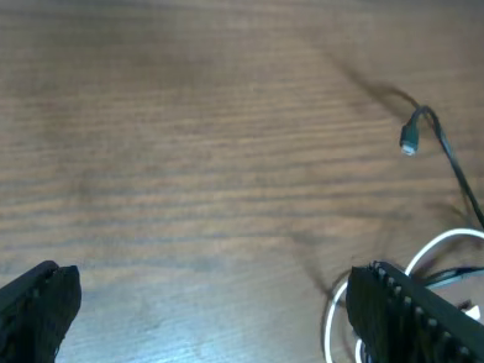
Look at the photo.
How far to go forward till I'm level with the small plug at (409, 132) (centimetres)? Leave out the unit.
24.8
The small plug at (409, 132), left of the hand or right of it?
right
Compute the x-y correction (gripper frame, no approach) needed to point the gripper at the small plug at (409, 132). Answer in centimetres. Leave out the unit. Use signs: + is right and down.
[16.9, 7.3]
